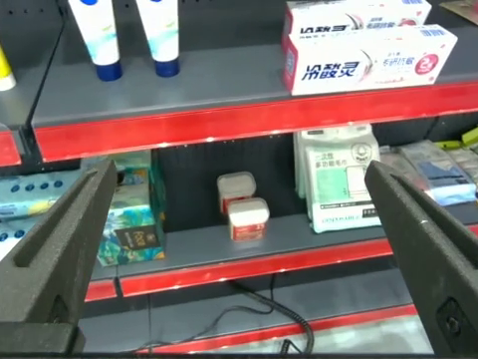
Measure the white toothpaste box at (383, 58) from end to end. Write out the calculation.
Actual size ≈ 19.6 cm
Edges: (285, 66), (449, 53)
Apparent size = sqrt((449 - 285)^2 + (66 - 53)^2) = 165 px
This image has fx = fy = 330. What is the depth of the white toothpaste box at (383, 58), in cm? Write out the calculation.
Depth = focal length * actual size / apparent size = 330 * 19.6 / 165 = 39.2 cm
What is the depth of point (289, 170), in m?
0.832
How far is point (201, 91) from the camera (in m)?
0.404
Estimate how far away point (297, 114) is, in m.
0.404
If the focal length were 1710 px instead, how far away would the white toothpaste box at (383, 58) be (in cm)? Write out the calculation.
Depth = focal length * actual size / apparent size = 1710 * 19.6 / 165 = 203.1 cm
